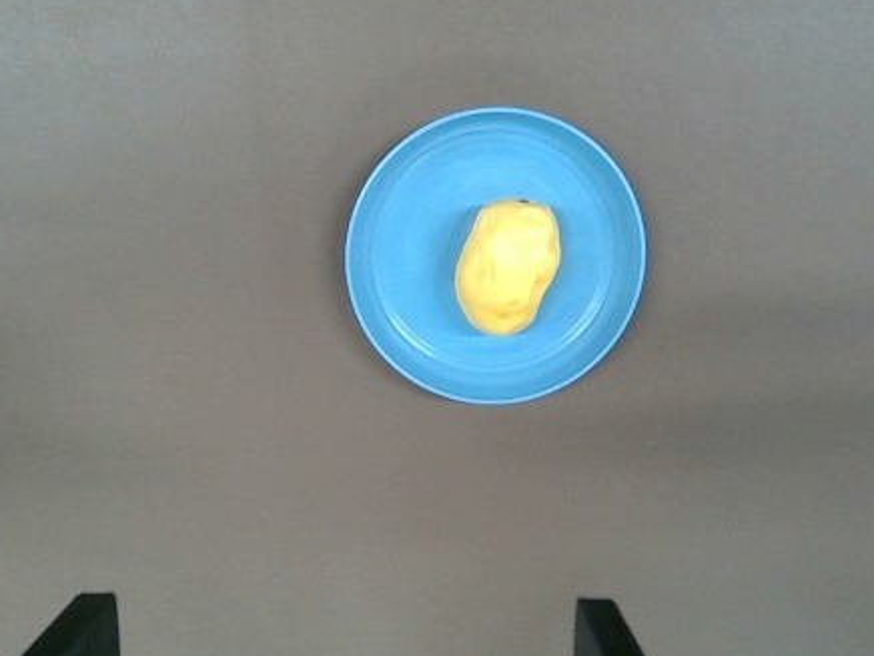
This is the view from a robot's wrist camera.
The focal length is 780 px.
[request] Determine whether the yellow potato near [508, 267] is wider than 30 mm. Answer in JSON.
[reply] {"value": true}
[request] How about the light-blue plate near [401, 267], does it exceed 250 mm across? Answer in JSON.
[reply] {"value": false}
[request] In the real world, how long is the yellow potato near [508, 267] in mm? Answer in JSON.
[reply] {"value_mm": 88}
[request] How far is the yellow potato near [508, 267] from me, looking through this camera in mm? Answer in JSON.
[reply] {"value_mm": 486}
[request] How far off is the light-blue plate near [401, 267] from whoever took this picture in mm? Answer in JSON.
[reply] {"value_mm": 531}
